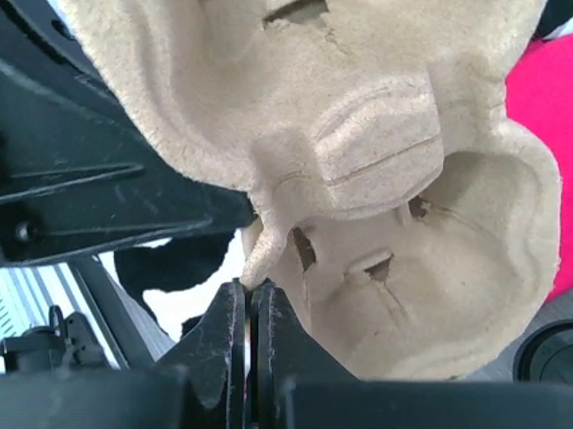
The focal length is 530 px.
The difference in camera distance, pixel x=26, y=150 minus pixel x=141, y=102, is 5.4 cm.
The estimated distance from pixel x=26, y=150 to pixel x=68, y=38 is 4.1 cm.
Relative to pixel x=22, y=11, pixel x=165, y=251 is further back by 33.0 cm.
Between pixel x=388, y=130 and pixel x=68, y=38, the lens is nearest to pixel x=388, y=130.
From pixel x=550, y=261 to pixel x=22, y=11 it is 17.4 cm.
The camera sees pixel x=550, y=261 at a depth of 15.8 cm.
